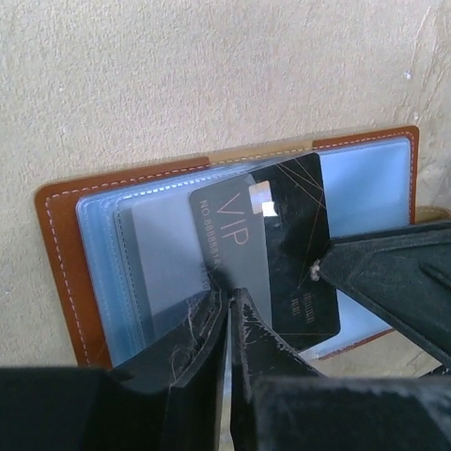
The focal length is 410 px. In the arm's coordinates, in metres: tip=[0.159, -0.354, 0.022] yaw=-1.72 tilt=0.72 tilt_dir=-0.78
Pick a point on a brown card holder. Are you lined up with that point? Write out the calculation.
Brown card holder: pixel (59, 194)
Where the gripper would land if it went straight down: (213, 283)
Gap right in the image ~ -0.051 m
Gap up in the image ~ 0.040 m
Image right, in the arm's axes = (cos(yaw), sin(yaw)) = (cos(-1.72), sin(-1.72)) = (-0.149, -0.989)
Image up, in the arm's axes = (-sin(yaw), cos(yaw)) = (0.989, -0.149)
Move = gap right * image right + gap up * image up = -0.051 * (-0.149, -0.989) + 0.040 * (0.989, -0.149) = (0.047, 0.044) m
Target = tip + move = (0.159, -0.354) + (0.047, 0.044) = (0.206, -0.310) m
Distance to move = sqrt(0.047**2 + 0.044**2) = 0.064 m
Lined up (within 0.02 m)? 0.064 >= 0.02, so no
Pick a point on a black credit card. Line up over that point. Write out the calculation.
Black credit card: pixel (258, 211)
Where the gripper would land if it went straight down: (213, 283)
Gap right in the image ~ 0.015 m
Gap up in the image ~ 0.030 m
Image right, in the arm's axes = (cos(yaw), sin(yaw)) = (cos(-1.72), sin(-1.72)) = (-0.149, -0.989)
Image up, in the arm's axes = (-sin(yaw), cos(yaw)) = (0.989, -0.149)
Move = gap right * image right + gap up * image up = 0.015 * (-0.149, -0.989) + 0.030 * (0.989, -0.149) = (0.027, -0.019) m
Target = tip + move = (0.159, -0.354) + (0.027, -0.019) = (0.186, -0.373) m
Distance to move = sqrt(0.027**2 + (-0.019)**2) = 0.033 m
Lined up already (within 0.02 m)? 0.033 >= 0.02, so no
